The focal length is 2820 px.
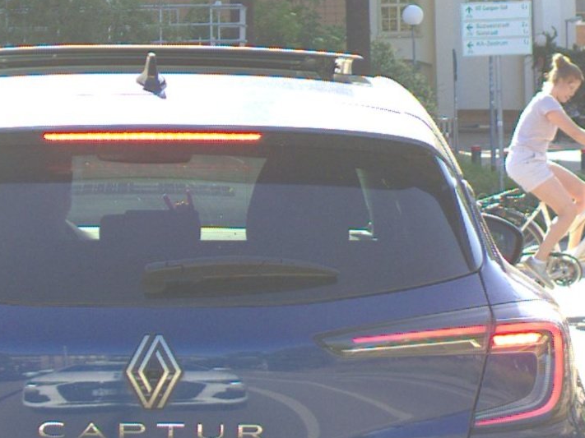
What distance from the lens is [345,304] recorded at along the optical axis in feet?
16.3

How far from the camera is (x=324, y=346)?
4962 mm

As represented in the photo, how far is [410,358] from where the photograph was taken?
16.2 ft

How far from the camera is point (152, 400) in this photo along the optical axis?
189 inches

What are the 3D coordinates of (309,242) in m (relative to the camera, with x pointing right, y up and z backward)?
(0.03, -0.04, -5.01)

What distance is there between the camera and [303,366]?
4907 millimetres

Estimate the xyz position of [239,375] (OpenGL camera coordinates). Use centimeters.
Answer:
(-9, -27, -488)

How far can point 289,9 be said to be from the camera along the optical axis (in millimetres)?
63669

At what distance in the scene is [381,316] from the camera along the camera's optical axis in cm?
492

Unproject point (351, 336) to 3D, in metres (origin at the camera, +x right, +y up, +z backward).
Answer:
(0.10, -0.20, -4.97)

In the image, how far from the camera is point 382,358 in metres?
4.94

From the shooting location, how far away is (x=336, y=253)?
16.7ft
